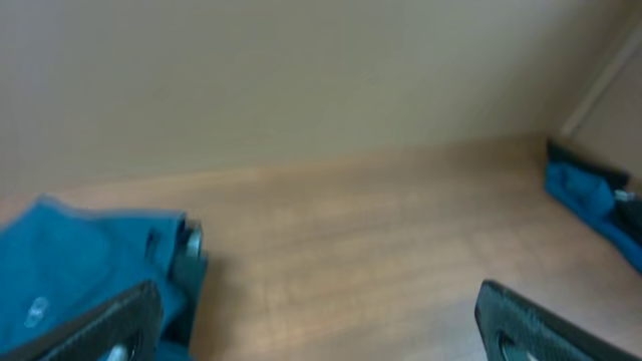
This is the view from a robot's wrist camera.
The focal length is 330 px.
Q: Find the depth of the surface at x=292, y=115.
A: approx. 63.3 centimeters
Q: Find the depth of the surface at x=440, y=288.
A: approx. 50.5 centimeters
Q: Find the depth of the surface at x=247, y=335.
A: approx. 42.2 centimeters
Q: Find the depth of the surface at x=261, y=24.
A: approx. 50.6 centimeters
